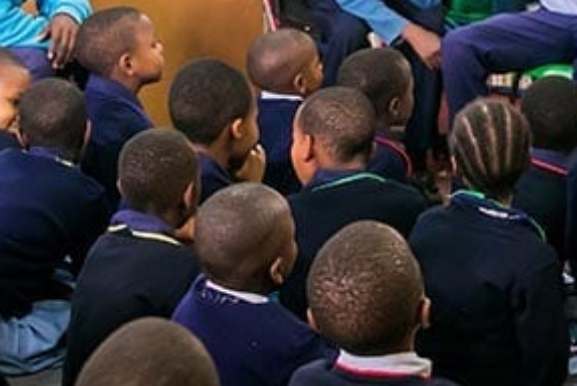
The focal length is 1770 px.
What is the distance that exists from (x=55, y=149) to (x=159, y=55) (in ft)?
3.14

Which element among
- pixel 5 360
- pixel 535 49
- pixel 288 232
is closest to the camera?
pixel 288 232

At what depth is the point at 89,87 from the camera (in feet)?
15.7

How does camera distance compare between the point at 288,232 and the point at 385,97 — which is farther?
the point at 385,97

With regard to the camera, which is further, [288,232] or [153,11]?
[153,11]

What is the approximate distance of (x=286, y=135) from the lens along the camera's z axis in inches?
183

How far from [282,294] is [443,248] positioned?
1.85 ft

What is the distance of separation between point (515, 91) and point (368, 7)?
89cm

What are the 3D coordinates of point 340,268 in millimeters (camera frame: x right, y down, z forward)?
(78, 112, 2628)

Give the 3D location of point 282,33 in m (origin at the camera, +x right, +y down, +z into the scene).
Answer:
(-0.02, -0.43, 4.76)

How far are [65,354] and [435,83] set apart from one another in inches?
97.1

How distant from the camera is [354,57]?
4.51 metres

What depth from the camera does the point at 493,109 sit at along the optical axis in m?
3.55

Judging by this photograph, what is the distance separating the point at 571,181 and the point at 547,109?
230 millimetres

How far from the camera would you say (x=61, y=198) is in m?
3.83

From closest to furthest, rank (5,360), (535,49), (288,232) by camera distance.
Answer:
1. (288,232)
2. (5,360)
3. (535,49)

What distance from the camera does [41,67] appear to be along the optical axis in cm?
511

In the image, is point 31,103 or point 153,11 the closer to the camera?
point 31,103

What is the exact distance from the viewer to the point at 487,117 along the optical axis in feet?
11.5

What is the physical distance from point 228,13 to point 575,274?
253 centimetres

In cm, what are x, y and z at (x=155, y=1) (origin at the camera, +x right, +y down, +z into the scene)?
(-45, -66, 607)

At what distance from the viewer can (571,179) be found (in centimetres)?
404

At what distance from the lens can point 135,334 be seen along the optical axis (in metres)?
2.23
